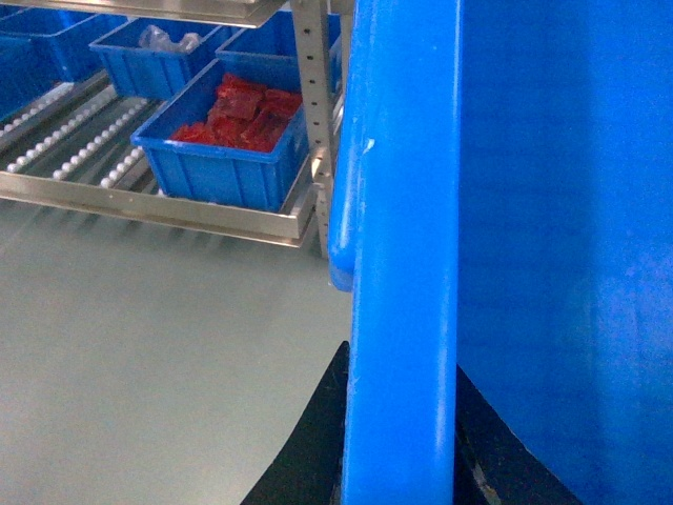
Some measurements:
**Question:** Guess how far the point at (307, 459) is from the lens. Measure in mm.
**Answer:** 65 millimeters

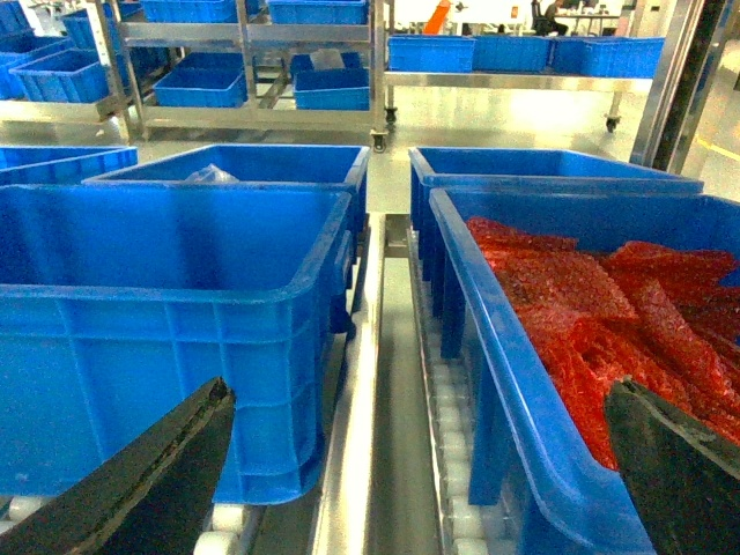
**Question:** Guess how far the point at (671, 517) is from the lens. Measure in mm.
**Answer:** 83 millimeters

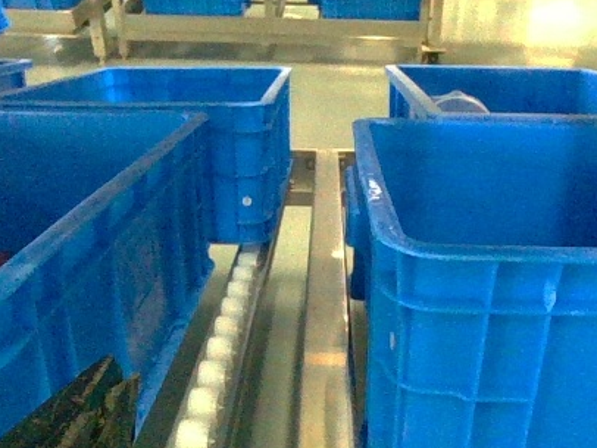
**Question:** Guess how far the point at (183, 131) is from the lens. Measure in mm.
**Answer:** 508 millimeters

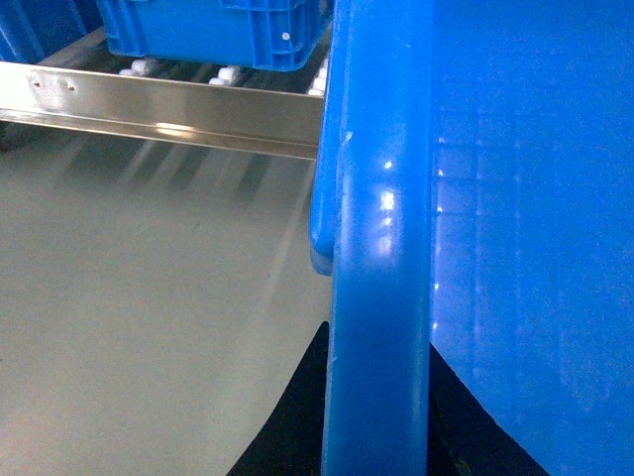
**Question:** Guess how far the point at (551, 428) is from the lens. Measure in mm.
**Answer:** 199 millimeters

